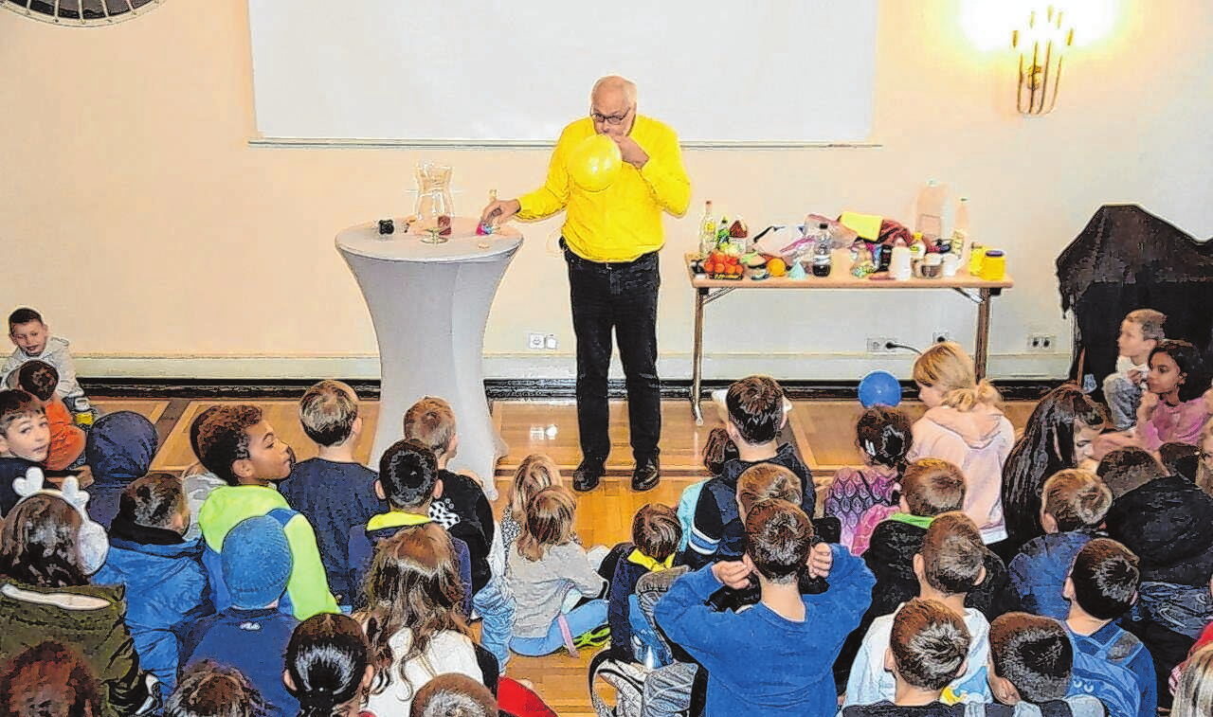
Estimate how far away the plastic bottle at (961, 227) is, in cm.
596.5
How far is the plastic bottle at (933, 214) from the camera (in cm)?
611.3
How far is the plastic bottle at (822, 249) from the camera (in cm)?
582.0
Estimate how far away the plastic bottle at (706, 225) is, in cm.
600.4
